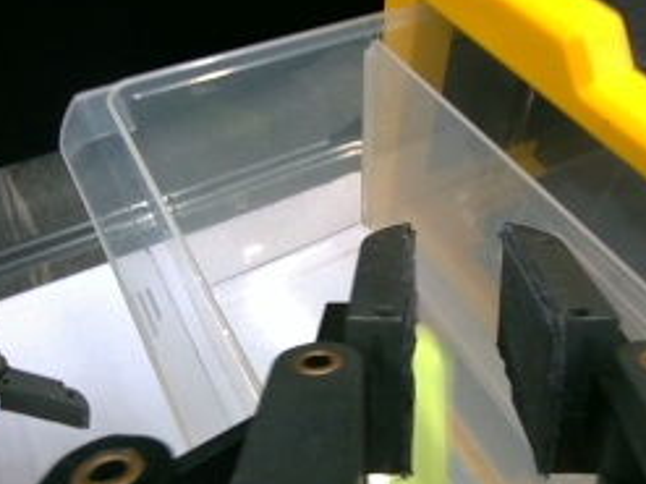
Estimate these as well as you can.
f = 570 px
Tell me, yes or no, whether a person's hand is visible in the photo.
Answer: No, none is visible.
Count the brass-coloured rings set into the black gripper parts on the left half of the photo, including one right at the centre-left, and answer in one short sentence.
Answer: There are two brass-coloured rings there.
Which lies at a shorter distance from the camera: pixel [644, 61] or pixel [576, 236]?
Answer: Pixel [576, 236]
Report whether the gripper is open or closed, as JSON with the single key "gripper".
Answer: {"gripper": "open"}
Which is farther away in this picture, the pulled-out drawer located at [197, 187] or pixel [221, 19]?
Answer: Pixel [221, 19]
